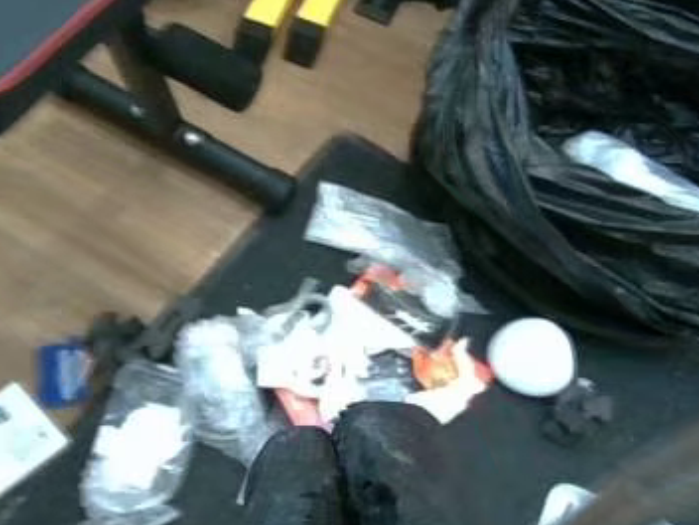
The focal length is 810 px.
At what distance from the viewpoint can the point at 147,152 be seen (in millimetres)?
1057

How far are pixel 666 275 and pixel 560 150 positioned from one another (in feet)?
0.700

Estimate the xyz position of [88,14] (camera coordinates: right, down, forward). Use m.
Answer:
(-0.170, -0.161, 0.520)

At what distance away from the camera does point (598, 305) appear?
3.151 feet

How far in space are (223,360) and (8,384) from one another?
0.769ft

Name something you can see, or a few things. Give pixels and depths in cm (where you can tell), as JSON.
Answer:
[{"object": "black bin bag", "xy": [642, 156]}, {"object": "white ball", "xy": [531, 356], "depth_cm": 95.0}]

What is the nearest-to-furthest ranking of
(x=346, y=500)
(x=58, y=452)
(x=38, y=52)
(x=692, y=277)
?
(x=346, y=500) < (x=38, y=52) < (x=58, y=452) < (x=692, y=277)

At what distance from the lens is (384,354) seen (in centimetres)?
92.3

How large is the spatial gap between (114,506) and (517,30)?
70.5cm

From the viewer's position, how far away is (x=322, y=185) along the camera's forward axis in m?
1.057

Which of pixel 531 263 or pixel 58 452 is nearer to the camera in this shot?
pixel 58 452

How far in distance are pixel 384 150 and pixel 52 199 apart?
1.516 feet

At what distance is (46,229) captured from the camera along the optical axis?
954 mm

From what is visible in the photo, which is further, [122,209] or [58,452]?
[122,209]

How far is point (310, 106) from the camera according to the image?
1179 mm

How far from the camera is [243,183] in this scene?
100.4 cm

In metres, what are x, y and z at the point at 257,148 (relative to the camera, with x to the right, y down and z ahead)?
(-0.127, -0.156, 1.105)

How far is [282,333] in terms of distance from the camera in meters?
0.899
